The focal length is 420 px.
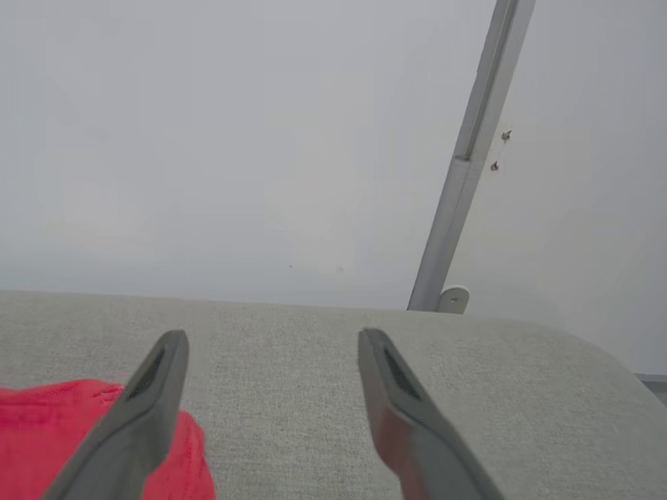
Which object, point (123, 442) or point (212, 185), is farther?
point (212, 185)

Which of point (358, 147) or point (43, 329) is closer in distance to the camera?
point (43, 329)

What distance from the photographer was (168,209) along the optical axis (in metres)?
0.507

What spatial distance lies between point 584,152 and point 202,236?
50.7 cm

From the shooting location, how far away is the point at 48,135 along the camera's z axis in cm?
43.9

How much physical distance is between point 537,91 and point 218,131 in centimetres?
38.4

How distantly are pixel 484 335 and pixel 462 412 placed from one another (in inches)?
4.69

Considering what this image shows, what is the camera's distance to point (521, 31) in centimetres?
51.0

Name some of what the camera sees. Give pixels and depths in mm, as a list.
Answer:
- slanted metal rail (468,150): 567 mm
- pale wall (59,134): 442 mm

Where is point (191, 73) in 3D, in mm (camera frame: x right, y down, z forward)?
(-151, -189, 436)

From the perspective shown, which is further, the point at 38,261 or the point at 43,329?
the point at 38,261

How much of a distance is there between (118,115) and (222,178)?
0.447 feet

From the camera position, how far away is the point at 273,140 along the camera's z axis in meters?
0.489

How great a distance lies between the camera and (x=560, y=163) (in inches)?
23.68

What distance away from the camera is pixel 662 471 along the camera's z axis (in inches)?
11.73

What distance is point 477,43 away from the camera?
474 millimetres

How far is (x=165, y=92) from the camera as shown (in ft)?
1.448

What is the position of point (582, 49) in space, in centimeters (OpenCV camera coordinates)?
(28.3, -23.0, 53.5)
